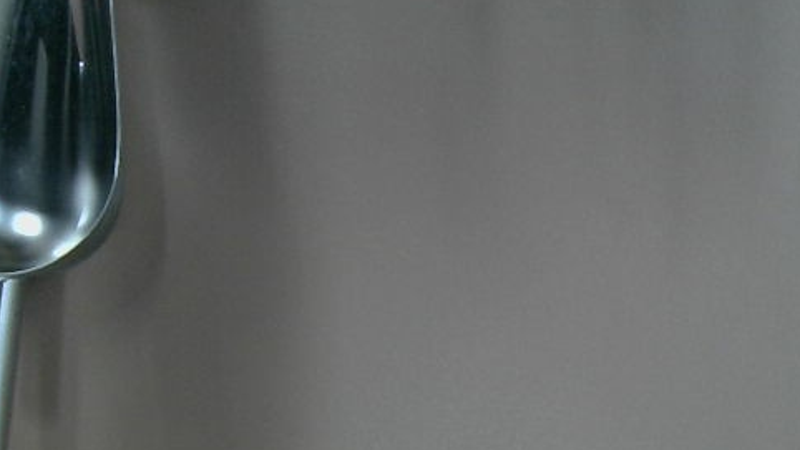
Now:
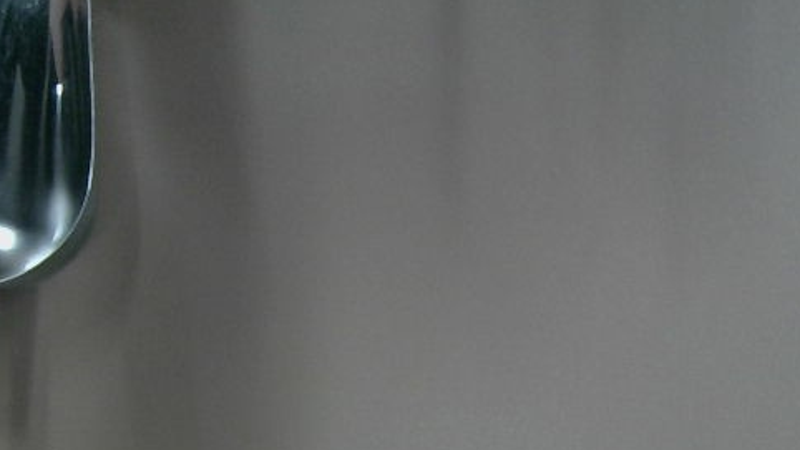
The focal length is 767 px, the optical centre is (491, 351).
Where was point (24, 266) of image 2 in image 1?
[52, 253]
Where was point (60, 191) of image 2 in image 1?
[85, 176]
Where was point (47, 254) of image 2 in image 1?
[76, 241]
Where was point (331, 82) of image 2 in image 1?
[357, 61]
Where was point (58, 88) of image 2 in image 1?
[81, 70]
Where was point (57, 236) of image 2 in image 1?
[82, 222]
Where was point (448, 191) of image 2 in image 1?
[478, 174]
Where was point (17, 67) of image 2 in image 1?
[38, 48]
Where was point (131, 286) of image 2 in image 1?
[158, 271]
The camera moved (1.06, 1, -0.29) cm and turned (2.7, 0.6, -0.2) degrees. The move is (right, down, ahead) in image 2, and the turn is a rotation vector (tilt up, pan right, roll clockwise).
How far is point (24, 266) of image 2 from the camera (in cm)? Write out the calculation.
Same point in image 1: (52, 253)
Lens distortion: small
With the camera's turn undone = (52, 253) rotated by (-2.7, -0.6, 0.2) degrees = (44, 288)
Shift in y = 288 - 266 = 22 px
Pixels from centre = 288 - 351 = -63 px
Depth = (focal length · move down - pixels from centre · move ahead) / shift = (767 · 1 - (-63) · (-0.29)) / 22 = (767 - 18.27) / 22 = 748.73 / 22 = 34.0 cm
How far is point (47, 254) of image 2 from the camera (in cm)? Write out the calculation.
Same point in image 1: (76, 241)
Lens distortion: small
With the camera's turn undone = (76, 241) rotated by (-2.7, -0.6, 0.2) degrees = (68, 276)
Shift in y = 276 - 254 = 22 px
Pixels from centre = 276 - 351 = -75 px
Depth = (focal length · move down - pixels from centre · move ahead) / shift = (767 · 1 - (-75) · (-0.29)) / 22 = (767 - 21.75) / 22 = 745.25 / 22 = 33.9 cm
